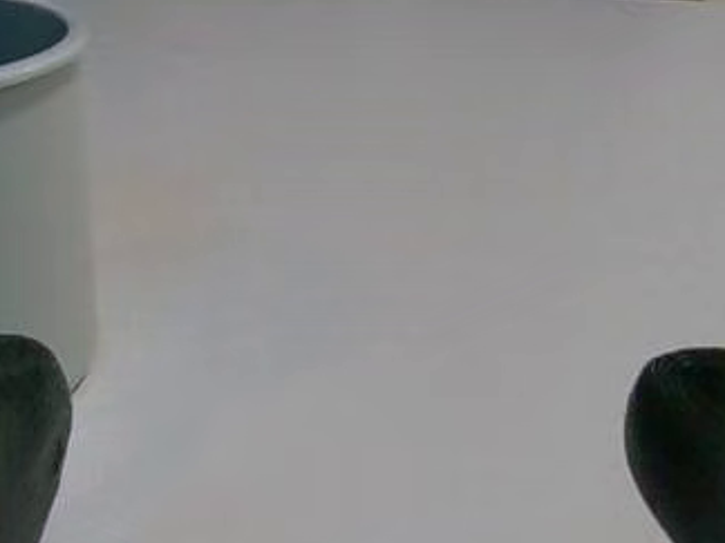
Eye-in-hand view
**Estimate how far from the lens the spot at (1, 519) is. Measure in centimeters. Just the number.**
7.7

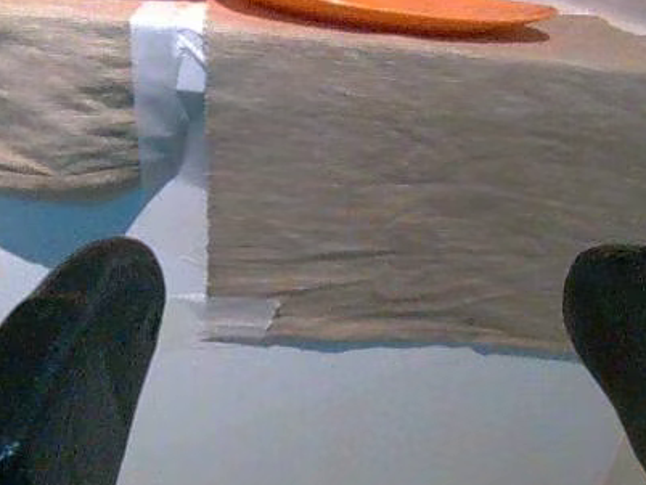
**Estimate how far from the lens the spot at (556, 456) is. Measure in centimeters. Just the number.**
54.3

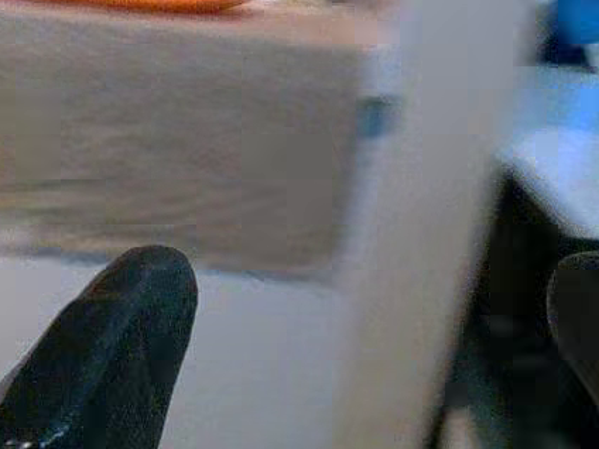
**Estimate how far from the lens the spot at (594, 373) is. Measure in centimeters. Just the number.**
9.0

